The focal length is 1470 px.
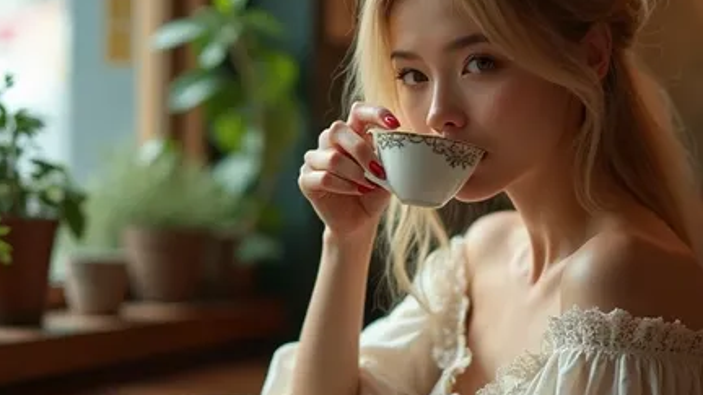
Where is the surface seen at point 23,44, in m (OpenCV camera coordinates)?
(-0.61, -0.28, 2.76)

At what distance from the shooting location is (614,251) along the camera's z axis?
1.55m

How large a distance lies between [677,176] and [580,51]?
0.22 m

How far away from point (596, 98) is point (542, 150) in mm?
85

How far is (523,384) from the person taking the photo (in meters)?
1.60

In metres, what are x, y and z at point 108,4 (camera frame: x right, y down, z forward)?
(-0.50, -0.40, 3.07)

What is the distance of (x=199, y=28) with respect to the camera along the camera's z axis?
3.03 m

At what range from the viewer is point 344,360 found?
5.86 ft

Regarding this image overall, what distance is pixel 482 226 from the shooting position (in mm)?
2009

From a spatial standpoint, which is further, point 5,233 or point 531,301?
point 5,233

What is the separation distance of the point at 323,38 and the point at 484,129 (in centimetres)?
166

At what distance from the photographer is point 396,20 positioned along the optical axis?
172 cm

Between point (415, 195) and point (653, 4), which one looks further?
point (653, 4)

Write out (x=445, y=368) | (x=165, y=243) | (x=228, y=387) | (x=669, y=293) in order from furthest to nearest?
(x=165, y=243)
(x=228, y=387)
(x=445, y=368)
(x=669, y=293)

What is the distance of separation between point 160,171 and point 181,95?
273 mm

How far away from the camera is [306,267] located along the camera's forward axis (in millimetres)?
3200

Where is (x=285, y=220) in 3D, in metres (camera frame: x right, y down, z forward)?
(-0.14, 0.05, 3.22)

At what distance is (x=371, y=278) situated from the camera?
3.28 m

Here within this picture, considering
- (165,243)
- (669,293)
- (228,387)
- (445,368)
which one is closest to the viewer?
(669,293)

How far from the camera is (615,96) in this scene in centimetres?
173

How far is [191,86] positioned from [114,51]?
0.18 meters

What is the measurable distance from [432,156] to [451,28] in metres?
0.18

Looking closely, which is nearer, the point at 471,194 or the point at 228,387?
the point at 471,194
